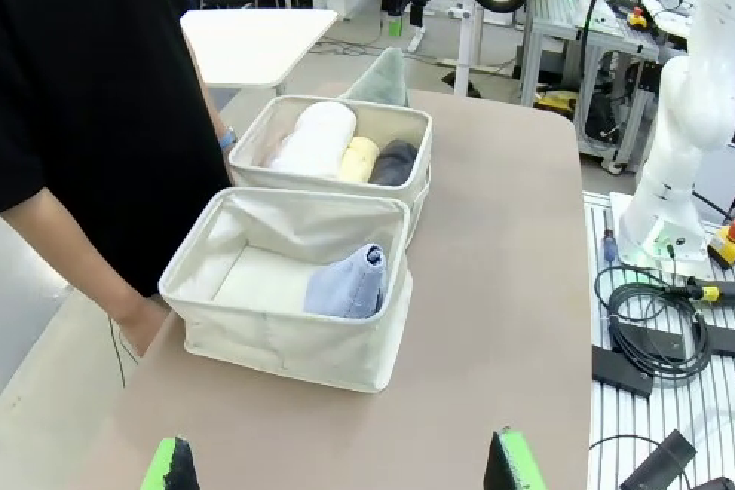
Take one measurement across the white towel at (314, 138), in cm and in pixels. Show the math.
Physical size ≈ 9.0 cm
Opposite edges: (293, 130), (345, 152)
Size in the image = √((345 − 293)² + (152 − 130)²) = 56 px
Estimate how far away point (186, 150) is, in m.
0.81
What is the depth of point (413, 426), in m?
0.63
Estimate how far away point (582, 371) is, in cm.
66.4
